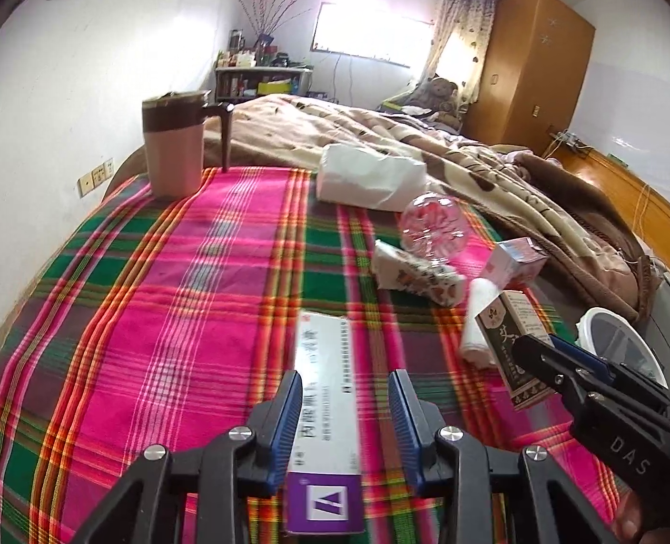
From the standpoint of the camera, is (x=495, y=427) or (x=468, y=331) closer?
(x=495, y=427)

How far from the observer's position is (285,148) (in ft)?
2.083

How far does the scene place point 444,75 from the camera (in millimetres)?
2009

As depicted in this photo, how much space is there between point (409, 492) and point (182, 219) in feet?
1.056

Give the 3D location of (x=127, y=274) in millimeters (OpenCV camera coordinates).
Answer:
(-185, -3, 215)

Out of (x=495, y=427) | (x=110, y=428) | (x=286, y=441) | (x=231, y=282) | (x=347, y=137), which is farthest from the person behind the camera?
(x=347, y=137)

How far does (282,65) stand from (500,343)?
254.8 centimetres

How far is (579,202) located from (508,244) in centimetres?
107.3

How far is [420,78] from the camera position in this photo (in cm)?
202.4

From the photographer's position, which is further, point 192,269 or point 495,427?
point 192,269

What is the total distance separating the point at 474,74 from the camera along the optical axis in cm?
192.2

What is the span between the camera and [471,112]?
84.11 inches

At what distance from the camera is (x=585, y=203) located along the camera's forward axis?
2.823 ft

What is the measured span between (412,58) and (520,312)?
9.075ft

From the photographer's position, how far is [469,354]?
0.641 feet

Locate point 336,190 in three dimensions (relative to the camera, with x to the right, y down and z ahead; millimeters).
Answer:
(1, -94, 332)

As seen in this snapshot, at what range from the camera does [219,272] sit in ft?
0.771

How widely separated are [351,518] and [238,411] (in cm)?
8.8

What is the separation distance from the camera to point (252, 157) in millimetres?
547

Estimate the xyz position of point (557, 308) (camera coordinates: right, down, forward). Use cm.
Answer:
(54.4, 7.4, 56.2)

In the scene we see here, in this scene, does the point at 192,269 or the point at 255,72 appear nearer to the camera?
the point at 192,269

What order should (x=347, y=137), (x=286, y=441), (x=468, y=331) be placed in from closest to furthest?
(x=286, y=441) → (x=468, y=331) → (x=347, y=137)

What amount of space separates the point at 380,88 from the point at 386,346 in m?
2.671
